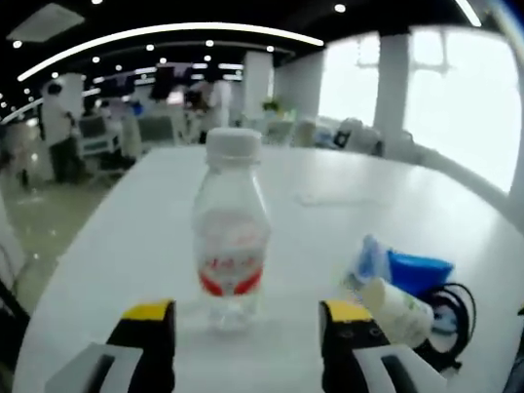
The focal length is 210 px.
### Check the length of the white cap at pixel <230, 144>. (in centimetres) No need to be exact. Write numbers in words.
Three centimetres

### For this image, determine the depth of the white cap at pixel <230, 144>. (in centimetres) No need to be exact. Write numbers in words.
Eleven centimetres

